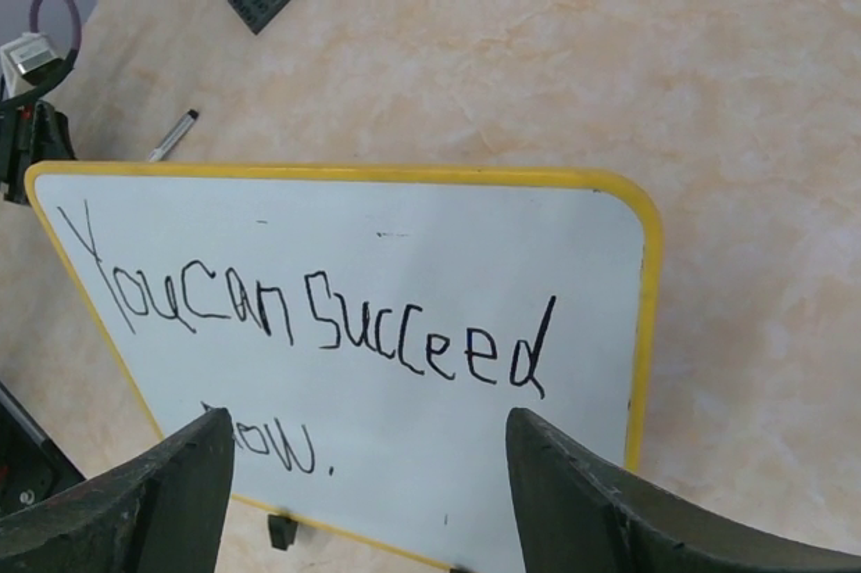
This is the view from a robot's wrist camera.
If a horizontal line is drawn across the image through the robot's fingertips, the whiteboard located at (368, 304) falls above it.
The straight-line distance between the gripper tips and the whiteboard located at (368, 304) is 14 cm.
